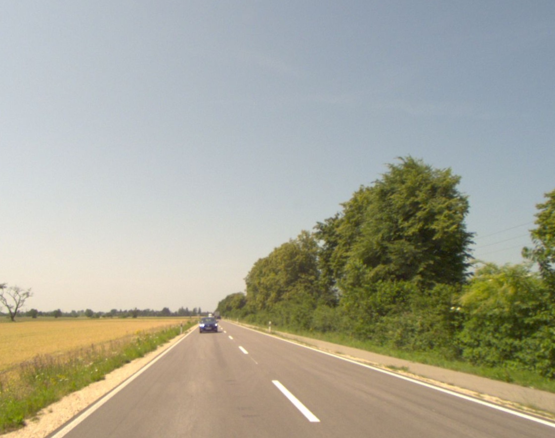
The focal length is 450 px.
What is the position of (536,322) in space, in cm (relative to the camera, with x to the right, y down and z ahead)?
(725, 308, 1380)

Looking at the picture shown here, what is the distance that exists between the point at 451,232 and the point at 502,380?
16.3m

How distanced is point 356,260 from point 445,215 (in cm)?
604

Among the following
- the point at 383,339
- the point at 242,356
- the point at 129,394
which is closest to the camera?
the point at 129,394

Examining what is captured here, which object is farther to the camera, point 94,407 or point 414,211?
point 414,211

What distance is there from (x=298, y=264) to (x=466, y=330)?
49.3 metres

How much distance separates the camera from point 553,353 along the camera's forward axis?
1295cm

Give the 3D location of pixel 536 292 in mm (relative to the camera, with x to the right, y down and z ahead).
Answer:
(7578, 2336, 14648)

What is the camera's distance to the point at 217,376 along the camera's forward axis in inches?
454

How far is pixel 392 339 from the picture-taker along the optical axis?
24045 mm

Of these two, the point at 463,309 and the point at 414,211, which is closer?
the point at 463,309

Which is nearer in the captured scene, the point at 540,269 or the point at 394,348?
the point at 540,269

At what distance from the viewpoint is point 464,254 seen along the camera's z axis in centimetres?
3420

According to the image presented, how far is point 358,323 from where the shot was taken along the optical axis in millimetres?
30768

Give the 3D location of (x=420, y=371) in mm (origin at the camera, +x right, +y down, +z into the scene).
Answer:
(4788, 5242, 15510)

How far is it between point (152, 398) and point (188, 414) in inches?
70.5

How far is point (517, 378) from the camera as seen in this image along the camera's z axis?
13.0 metres

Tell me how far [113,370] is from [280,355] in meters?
7.02

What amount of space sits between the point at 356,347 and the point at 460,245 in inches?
519

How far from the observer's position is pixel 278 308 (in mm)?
61011

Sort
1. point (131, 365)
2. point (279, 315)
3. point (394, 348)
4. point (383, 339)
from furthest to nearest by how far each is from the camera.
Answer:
point (279, 315) → point (383, 339) → point (394, 348) → point (131, 365)

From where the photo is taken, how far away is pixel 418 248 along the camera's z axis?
3130cm

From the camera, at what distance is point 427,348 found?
21.4 metres
